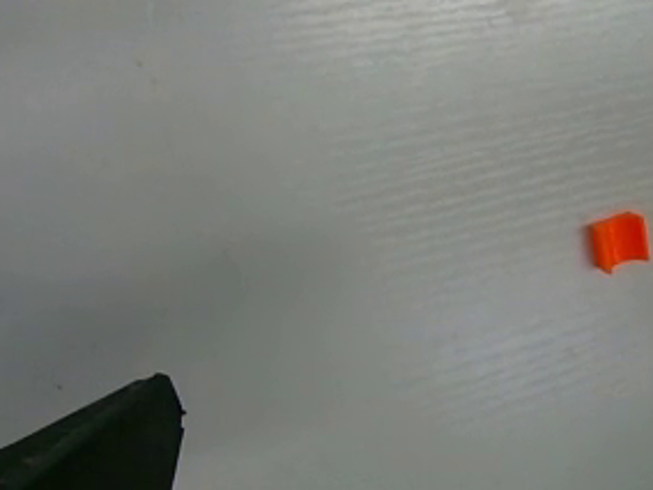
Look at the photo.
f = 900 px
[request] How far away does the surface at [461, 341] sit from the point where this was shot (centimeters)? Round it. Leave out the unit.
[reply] 29
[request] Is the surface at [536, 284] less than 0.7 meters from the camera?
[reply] Yes
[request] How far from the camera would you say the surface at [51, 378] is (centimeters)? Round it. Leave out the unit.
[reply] 27
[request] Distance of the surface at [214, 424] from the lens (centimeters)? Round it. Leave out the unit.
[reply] 28
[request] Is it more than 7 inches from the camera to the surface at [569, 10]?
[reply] Yes
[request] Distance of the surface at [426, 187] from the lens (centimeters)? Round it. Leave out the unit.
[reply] 27
